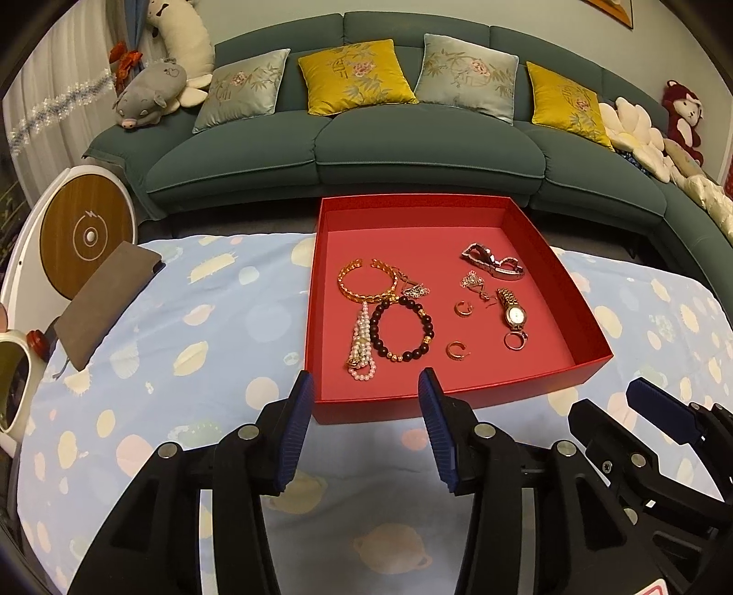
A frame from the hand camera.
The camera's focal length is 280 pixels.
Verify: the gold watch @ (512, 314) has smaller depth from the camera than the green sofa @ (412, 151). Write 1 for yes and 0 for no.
1

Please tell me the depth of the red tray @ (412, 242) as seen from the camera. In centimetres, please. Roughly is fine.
33 cm

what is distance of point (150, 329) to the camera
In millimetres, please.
254 mm

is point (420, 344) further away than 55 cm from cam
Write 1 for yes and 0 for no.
0

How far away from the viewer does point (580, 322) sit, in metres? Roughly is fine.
0.21 m

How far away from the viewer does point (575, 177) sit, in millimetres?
654 mm

